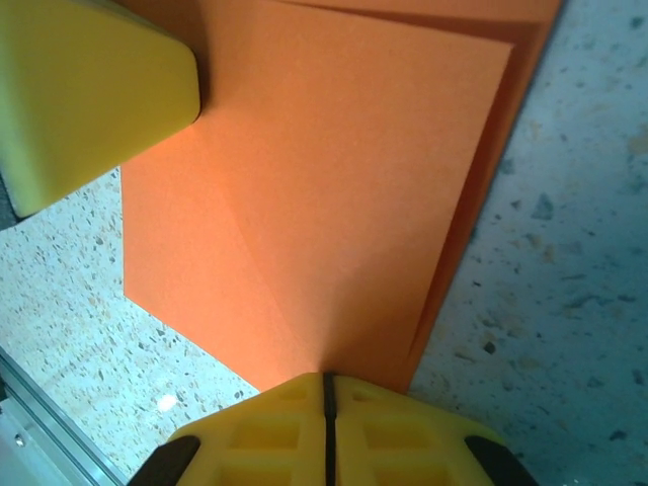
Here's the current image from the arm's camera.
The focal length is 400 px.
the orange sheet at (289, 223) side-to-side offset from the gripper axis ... 0.01 m left
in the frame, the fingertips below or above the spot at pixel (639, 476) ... above
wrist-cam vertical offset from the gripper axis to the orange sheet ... 0.04 m up
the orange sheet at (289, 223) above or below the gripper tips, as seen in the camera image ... above
